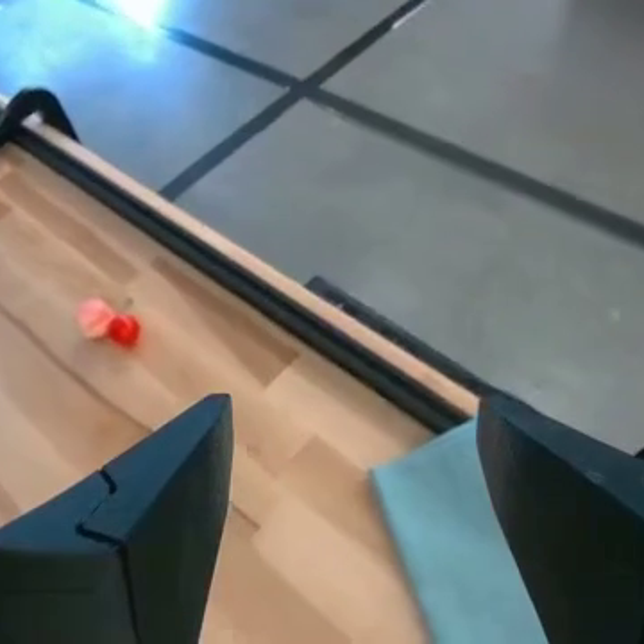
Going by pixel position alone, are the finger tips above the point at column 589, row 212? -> No.
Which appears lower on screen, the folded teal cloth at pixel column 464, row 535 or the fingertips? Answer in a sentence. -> In the shot, the folded teal cloth at pixel column 464, row 535 appears lower than the fingertips.
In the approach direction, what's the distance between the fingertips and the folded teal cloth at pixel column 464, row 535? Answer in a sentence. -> Looking down the gripper's axis, the fingertips are behind the folded teal cloth at pixel column 464, row 535 by 7.7 inches.
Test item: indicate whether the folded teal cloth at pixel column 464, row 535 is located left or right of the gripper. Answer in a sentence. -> The folded teal cloth at pixel column 464, row 535 is positioned to the gripper's right.
